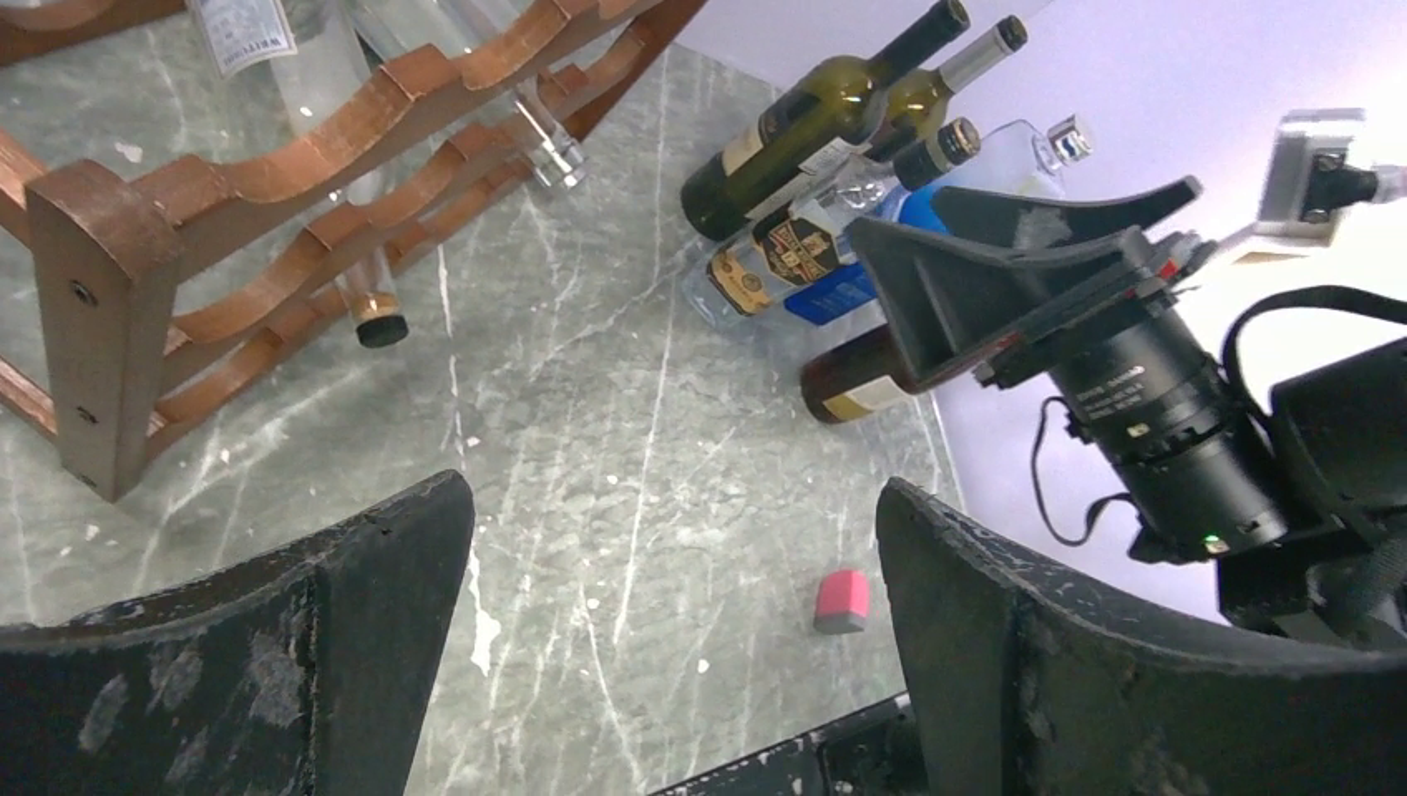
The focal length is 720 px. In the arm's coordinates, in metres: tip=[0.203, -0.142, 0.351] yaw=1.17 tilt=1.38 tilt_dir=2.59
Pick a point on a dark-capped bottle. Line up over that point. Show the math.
Dark-capped bottle: pixel (379, 324)
Where the gripper would land: (298, 638)
Gap right in the picture ≈ -0.007 m (as if seen from straight overhead; perspective puts the point's pixel right of the landing spot)
Gap up in the picture ≈ 0.171 m
Picture right, in the arm's axes = (cos(yaw), sin(yaw)) = (cos(1.17), sin(1.17)) = (0.390, 0.921)
Picture up, in the arm's axes = (-sin(yaw), cos(yaw)) = (-0.921, 0.390)
Move = gap right × picture right + gap up × picture up = -0.007 × (0.390, 0.921) + 0.171 × (-0.921, 0.390) = (-0.160, 0.060) m
Target = tip + move = (0.203, -0.142) + (-0.160, 0.060) = (0.043, -0.082) m
Distance to move = √((-0.160)² + 0.060²) = 0.171 m
Already lined up (within 0.02 m)? 0.171 ≥ 0.02, so no
